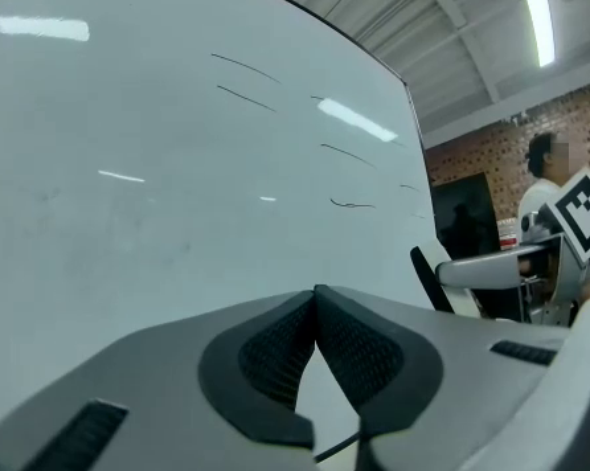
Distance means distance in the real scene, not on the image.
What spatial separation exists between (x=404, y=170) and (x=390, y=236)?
0.172 m

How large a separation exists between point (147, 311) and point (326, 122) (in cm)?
33.5

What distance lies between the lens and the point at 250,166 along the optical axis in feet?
0.716

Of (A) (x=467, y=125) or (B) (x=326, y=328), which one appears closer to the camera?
(B) (x=326, y=328)

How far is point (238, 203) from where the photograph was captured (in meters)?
0.210

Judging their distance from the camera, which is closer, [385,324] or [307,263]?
[385,324]

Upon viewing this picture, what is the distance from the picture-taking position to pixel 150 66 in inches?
6.06

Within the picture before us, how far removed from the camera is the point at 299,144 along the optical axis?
0.254 metres

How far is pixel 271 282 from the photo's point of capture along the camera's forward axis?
0.223 meters

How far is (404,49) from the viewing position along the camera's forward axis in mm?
1088

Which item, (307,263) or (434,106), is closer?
(307,263)

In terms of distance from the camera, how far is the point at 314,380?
0.778 ft

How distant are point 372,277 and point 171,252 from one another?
0.274 m

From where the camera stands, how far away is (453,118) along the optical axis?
1.779 metres

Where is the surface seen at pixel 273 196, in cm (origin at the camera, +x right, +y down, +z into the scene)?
(-2.6, -4.5, 23.1)

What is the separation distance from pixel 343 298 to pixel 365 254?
0.221 meters

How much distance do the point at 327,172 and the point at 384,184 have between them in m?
0.141

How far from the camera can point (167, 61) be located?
164mm

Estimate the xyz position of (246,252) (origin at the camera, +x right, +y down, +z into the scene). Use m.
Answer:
(-0.051, 0.018, 0.211)

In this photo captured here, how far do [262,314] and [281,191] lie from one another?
0.173 metres

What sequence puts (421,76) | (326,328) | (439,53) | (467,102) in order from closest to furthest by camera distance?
(326,328) → (439,53) → (421,76) → (467,102)

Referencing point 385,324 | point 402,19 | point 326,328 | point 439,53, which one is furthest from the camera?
point 439,53

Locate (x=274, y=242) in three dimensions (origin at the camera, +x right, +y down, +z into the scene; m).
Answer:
(-0.023, 0.008, 0.228)
